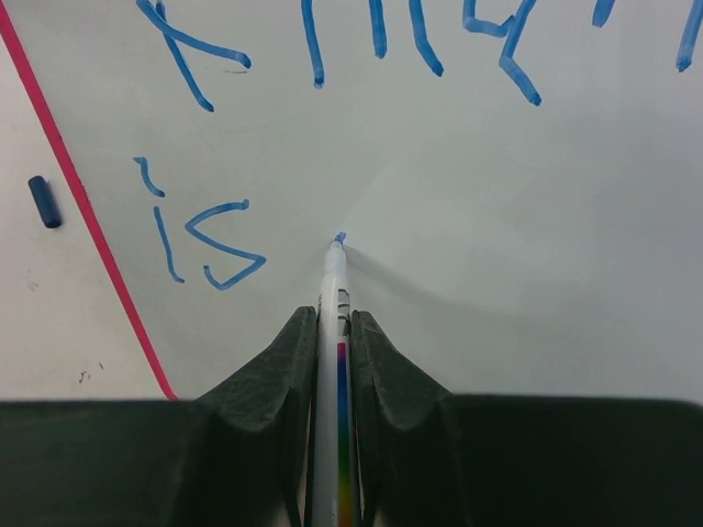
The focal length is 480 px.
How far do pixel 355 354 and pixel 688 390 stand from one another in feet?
0.525

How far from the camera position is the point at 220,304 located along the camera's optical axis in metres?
0.221

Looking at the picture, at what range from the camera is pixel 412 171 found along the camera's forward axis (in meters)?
0.163

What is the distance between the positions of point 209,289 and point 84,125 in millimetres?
83

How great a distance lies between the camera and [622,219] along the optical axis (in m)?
0.156

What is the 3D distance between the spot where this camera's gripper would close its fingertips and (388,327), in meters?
0.061

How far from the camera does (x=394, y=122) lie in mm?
155

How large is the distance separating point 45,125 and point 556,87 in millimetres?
186

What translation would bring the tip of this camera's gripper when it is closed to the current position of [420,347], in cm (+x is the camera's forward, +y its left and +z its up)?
(5.9, -3.6, -1.8)

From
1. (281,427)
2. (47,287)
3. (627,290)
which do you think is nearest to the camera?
(281,427)

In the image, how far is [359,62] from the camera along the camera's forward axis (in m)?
0.147

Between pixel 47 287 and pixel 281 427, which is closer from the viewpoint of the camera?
pixel 281 427

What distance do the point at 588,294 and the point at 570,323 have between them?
15mm

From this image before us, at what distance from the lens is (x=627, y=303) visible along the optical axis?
0.173 meters

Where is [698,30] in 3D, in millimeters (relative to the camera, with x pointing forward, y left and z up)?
(124, -90, 61)

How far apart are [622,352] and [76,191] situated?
0.762 ft

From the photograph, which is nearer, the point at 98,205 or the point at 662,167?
the point at 662,167

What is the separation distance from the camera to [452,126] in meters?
0.151

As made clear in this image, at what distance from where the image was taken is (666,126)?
13.8 centimetres

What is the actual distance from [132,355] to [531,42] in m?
0.299

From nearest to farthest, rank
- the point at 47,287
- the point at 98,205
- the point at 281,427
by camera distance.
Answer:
the point at 281,427, the point at 98,205, the point at 47,287

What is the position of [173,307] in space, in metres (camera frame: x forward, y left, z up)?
(0.229, 0.087, -0.022)

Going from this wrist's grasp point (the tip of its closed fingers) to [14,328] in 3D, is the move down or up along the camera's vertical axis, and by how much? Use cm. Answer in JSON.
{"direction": "down", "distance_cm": 3.0}

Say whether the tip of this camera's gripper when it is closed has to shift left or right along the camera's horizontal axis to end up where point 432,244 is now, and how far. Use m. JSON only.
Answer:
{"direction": "right", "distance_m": 0.036}

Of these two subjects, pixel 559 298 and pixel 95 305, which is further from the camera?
pixel 95 305

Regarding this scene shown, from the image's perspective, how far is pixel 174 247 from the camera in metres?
0.206

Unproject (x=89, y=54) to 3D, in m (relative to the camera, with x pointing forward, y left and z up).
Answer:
(0.163, 0.092, 0.073)
